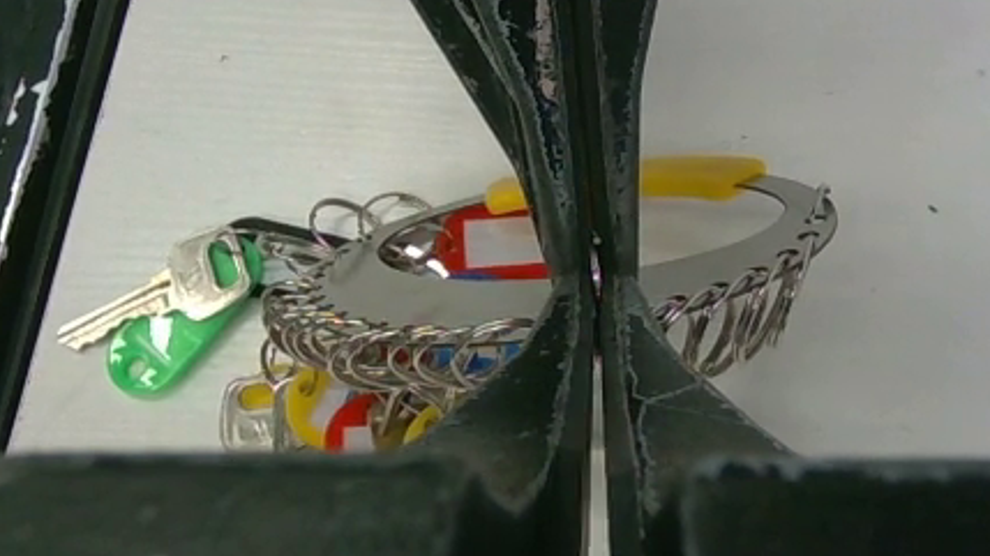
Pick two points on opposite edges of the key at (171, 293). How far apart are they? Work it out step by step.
Real size: about 5.2 cm
Edges: (74, 349), (252, 247)
Size in the image = sqrt((252 - 74)^2 + (349 - 247)^2) = 205 px
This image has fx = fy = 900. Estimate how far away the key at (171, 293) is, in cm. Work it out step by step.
Depth = focal length * real size / size in the image = 900 * 5.2 / 205 = 22.8 cm
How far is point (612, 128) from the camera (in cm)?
14.0
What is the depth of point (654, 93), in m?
0.275
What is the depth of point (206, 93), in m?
0.267
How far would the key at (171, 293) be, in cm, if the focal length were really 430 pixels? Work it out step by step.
Depth = focal length * real size / size in the image = 430 * 5.2 / 205 = 10.9 cm
